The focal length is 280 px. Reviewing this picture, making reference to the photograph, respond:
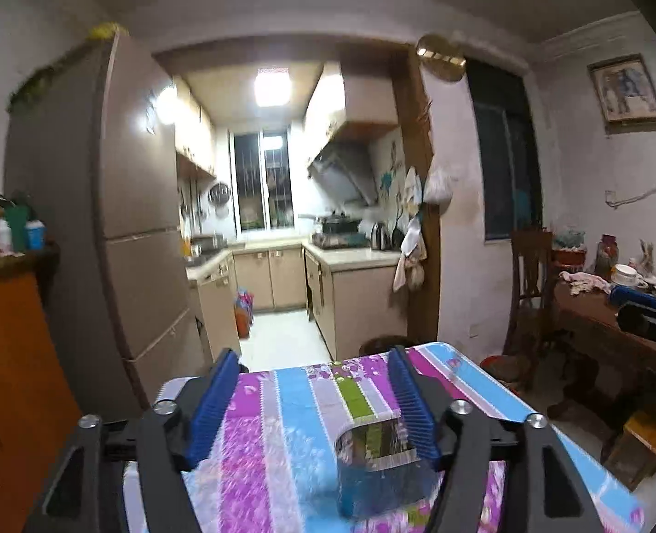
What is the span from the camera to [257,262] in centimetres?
303.4

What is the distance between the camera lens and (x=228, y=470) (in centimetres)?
34.8

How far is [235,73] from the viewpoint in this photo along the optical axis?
6.027 ft

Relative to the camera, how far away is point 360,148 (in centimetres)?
222.2

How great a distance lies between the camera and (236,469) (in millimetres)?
352

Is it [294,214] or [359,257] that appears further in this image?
[294,214]

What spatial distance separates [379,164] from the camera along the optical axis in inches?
83.60

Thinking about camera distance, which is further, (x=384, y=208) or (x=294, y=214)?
(x=294, y=214)

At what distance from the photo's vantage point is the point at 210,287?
66.73 inches

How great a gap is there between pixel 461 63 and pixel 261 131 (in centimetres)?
264.1

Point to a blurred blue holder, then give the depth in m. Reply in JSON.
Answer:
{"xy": [382, 468], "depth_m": 0.231}

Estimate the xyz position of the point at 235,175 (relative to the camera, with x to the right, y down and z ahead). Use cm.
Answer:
(-115.5, -116.1, 331.7)

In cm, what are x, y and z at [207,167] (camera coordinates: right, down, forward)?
(-122.7, -103.2, 262.0)

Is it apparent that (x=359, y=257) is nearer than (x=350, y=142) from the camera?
Yes

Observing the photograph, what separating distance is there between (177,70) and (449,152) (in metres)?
1.66

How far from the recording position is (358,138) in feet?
6.60

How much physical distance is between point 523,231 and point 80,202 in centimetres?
228.4

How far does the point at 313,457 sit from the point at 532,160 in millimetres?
2407
